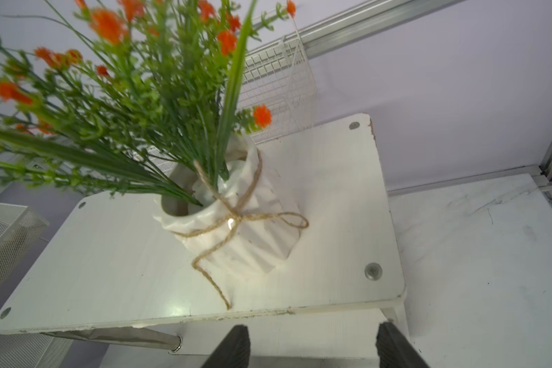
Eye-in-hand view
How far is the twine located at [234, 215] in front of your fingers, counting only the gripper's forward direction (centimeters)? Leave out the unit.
6.6
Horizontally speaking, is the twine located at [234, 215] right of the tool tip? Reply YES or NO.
NO
